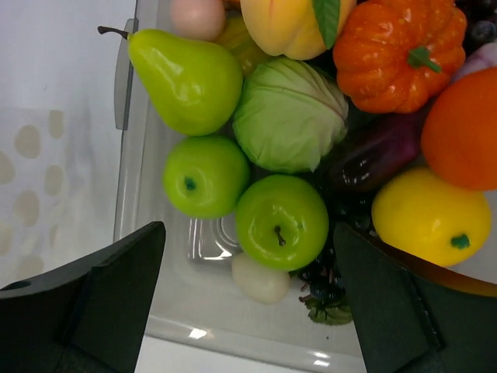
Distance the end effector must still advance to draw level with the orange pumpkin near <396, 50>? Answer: Approx. 9.9 cm.
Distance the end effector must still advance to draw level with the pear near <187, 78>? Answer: Approx. 11.3 cm.
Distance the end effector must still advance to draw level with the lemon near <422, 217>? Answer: Approx. 4.0 cm.
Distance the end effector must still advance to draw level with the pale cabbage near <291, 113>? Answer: Approx. 10.8 cm.
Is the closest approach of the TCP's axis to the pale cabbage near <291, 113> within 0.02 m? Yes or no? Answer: No.
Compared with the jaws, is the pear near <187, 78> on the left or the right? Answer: Left.
